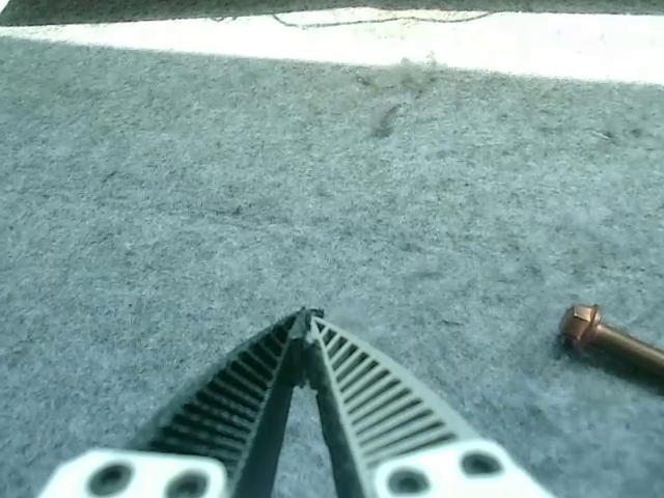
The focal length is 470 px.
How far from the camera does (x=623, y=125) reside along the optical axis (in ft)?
0.82

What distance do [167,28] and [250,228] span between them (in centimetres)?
21.3

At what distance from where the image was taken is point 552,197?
0.23 meters

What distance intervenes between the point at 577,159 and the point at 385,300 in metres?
0.13

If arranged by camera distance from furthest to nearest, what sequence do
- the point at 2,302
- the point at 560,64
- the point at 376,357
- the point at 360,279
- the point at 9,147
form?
the point at 9,147, the point at 560,64, the point at 2,302, the point at 360,279, the point at 376,357

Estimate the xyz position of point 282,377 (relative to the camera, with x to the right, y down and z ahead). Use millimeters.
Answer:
(-12, 30, 110)

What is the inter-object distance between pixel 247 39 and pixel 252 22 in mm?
21

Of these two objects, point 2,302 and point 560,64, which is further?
point 560,64

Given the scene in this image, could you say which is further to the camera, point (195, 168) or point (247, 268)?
point (195, 168)

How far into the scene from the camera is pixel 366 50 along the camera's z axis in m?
0.31

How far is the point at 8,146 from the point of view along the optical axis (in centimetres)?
31.2

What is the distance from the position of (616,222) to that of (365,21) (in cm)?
21.6

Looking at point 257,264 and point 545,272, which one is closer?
point 545,272

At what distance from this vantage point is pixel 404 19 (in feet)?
1.07

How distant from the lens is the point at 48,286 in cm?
24.6

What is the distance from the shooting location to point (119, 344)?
0.726 feet

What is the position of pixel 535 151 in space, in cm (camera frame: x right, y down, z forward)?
(10.7, -5.1, 24.8)

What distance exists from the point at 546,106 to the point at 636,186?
6.7cm

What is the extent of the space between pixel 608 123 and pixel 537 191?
2.46 inches

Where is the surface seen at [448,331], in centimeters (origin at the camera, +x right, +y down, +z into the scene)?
(5.0, 3.6, 20.2)

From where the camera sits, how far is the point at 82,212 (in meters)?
0.27

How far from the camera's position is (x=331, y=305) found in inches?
8.54

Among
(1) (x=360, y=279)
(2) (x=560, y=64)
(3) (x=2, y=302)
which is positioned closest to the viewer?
(1) (x=360, y=279)
